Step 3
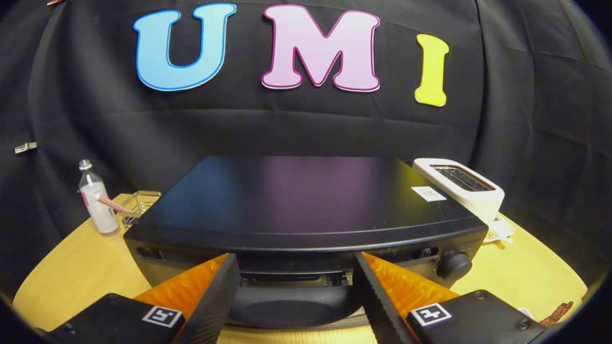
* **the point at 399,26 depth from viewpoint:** 0.598 meters
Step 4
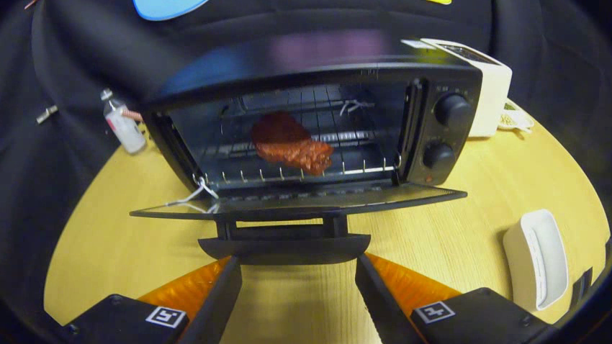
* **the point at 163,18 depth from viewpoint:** 0.443 meters
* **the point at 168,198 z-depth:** 0.334 meters
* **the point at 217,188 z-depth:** 0.282 meters
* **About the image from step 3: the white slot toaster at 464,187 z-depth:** 0.349 meters
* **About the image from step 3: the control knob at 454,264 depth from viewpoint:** 0.167 meters
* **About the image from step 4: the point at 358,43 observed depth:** 0.225 meters
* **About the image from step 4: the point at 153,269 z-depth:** 0.240 meters
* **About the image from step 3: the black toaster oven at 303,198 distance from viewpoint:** 0.213 meters
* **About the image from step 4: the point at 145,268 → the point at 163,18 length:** 0.723 meters
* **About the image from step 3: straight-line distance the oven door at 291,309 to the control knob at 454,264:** 0.151 meters
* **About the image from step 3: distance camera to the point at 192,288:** 0.094 meters
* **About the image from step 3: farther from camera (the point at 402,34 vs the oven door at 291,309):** the point at 402,34
